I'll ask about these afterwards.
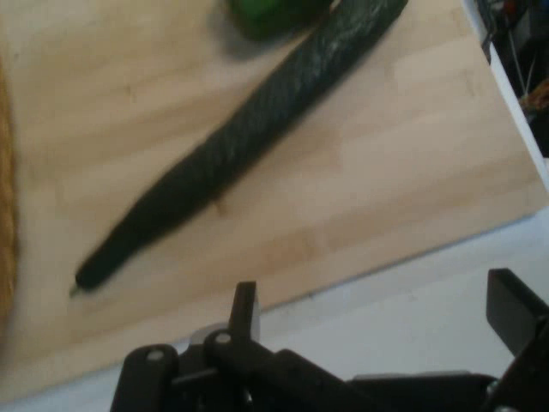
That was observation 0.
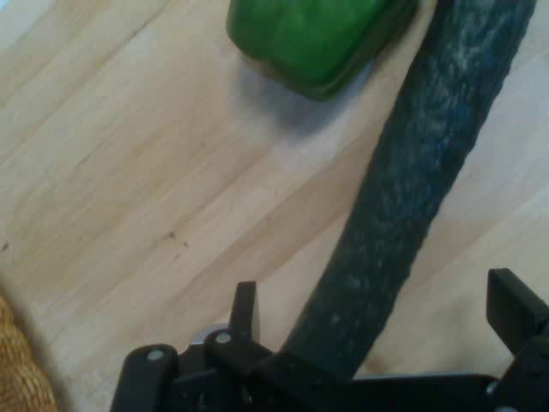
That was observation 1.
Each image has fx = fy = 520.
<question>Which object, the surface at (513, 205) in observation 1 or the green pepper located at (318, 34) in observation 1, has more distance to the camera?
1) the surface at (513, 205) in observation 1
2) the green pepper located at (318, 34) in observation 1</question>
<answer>1)</answer>
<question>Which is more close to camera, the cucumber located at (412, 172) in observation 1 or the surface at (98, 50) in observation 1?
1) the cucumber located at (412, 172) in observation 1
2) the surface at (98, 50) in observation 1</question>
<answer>1)</answer>
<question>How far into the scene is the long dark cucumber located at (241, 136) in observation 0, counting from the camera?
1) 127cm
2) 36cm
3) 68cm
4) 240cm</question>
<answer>2)</answer>
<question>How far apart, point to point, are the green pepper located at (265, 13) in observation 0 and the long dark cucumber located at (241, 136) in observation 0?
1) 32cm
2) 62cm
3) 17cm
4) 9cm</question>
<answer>4)</answer>
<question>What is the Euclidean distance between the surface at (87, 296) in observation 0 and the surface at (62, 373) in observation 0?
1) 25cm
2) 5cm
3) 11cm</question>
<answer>2)</answer>
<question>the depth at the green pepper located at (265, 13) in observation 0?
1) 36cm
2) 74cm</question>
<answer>1)</answer>
